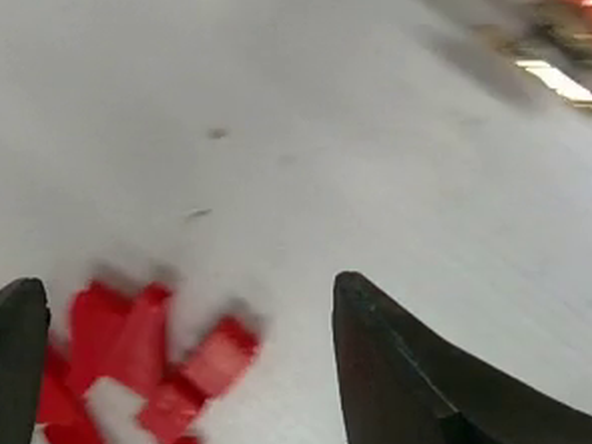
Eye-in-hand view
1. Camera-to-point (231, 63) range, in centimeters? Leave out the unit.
25.0
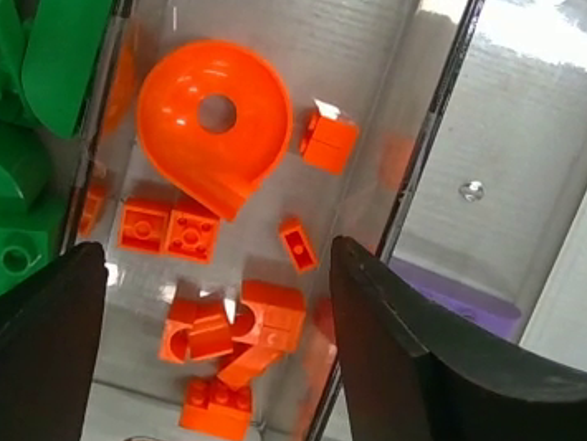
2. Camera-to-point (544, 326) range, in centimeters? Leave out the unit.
24.6
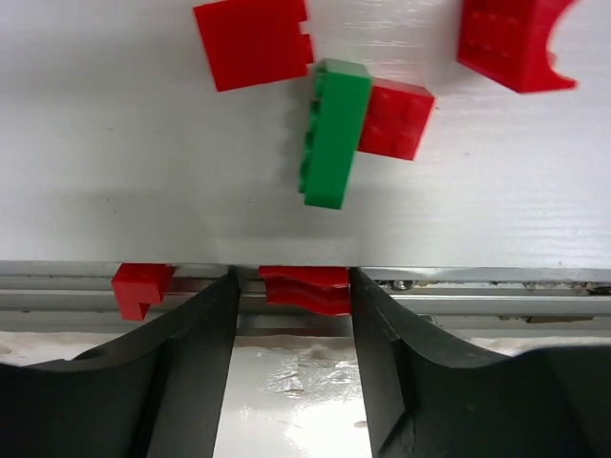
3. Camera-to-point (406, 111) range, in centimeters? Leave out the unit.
8.5
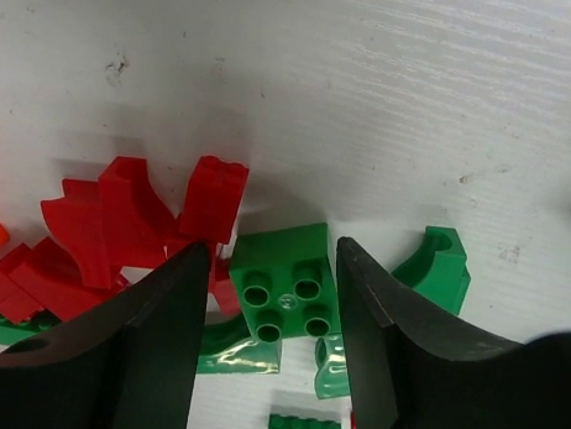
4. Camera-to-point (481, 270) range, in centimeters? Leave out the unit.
16.9
